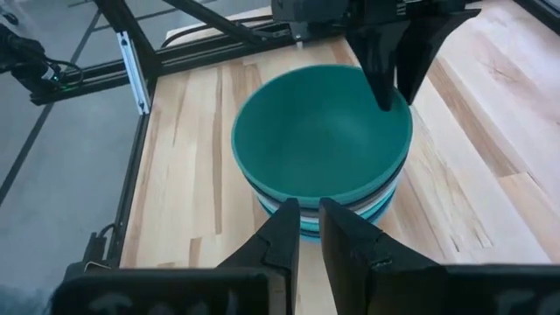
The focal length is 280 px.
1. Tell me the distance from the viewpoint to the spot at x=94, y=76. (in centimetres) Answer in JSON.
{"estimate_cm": 62.5}
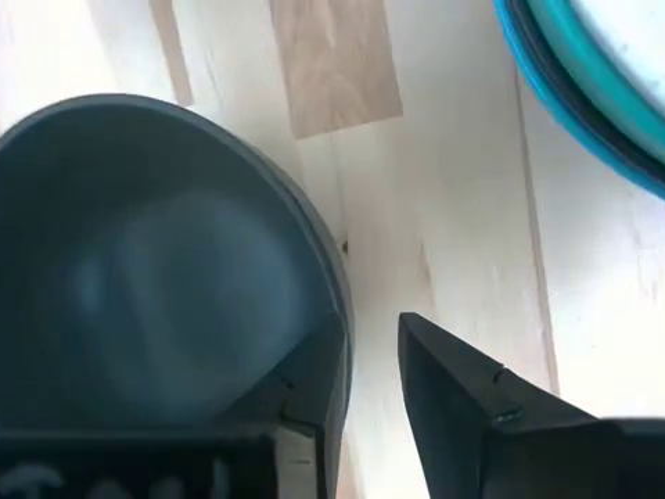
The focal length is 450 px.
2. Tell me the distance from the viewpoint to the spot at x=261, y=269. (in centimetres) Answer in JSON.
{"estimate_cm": 18.0}
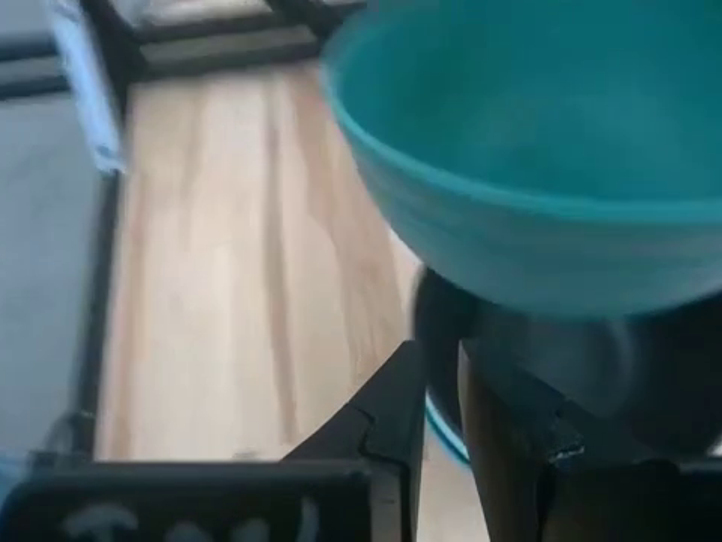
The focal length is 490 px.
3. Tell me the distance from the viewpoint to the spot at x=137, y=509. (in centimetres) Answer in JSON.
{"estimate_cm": 3.6}
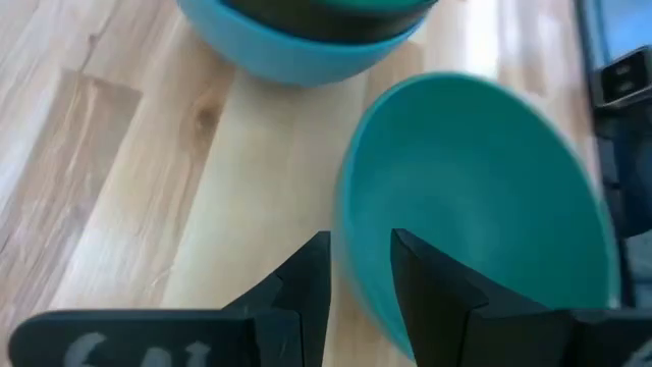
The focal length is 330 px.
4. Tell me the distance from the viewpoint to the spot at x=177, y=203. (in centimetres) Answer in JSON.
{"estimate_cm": 17.6}
